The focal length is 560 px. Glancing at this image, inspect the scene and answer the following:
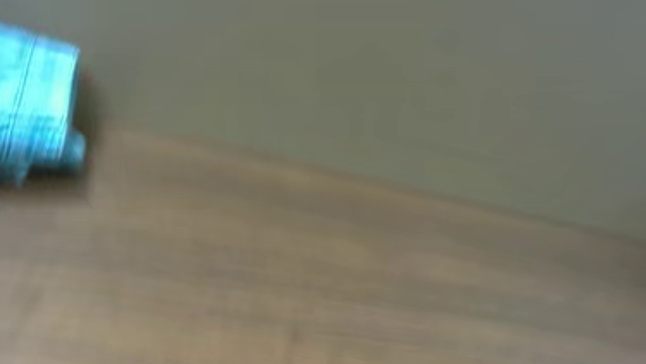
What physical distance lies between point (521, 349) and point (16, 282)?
14.72 inches

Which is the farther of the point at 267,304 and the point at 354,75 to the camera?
the point at 354,75

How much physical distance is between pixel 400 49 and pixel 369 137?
0.328 ft

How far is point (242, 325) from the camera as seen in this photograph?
14.61 inches

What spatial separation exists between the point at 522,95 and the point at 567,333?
0.855ft

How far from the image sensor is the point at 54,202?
434 mm

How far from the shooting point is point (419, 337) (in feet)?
1.367

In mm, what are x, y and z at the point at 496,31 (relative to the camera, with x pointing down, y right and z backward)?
(-150, 175, -575)

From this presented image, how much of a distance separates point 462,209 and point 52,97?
1.480 ft

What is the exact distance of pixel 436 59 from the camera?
0.584 m

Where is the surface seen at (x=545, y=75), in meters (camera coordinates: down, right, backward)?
(-0.113, 0.236, -0.604)

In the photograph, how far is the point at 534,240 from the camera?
0.647 meters

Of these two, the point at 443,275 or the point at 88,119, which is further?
the point at 88,119

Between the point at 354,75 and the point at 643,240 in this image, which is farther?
the point at 643,240

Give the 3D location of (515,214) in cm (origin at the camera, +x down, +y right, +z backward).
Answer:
(4.1, 24.0, -69.6)

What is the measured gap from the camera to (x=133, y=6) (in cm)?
53.2

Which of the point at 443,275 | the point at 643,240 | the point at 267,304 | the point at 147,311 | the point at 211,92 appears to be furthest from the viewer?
the point at 643,240

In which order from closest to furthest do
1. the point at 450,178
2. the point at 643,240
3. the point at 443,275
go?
the point at 443,275 < the point at 450,178 < the point at 643,240

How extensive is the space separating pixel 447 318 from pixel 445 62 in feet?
0.889

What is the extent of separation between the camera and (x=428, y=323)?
437 mm

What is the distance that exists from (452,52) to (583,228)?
31.0 cm

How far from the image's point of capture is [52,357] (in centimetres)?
30.1

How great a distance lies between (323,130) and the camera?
61.3 cm
